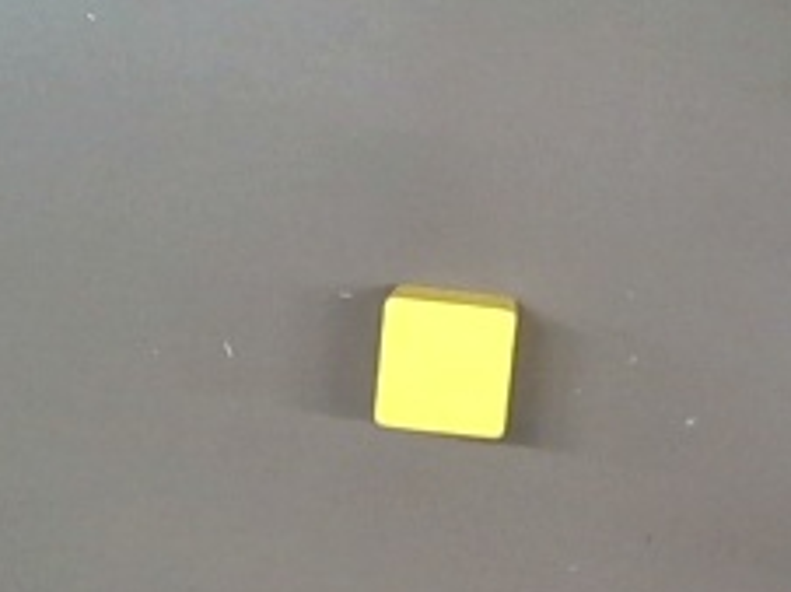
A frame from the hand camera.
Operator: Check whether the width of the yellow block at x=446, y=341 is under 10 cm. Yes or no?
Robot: Yes.
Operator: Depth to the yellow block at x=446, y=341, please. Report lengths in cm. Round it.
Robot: About 50 cm.
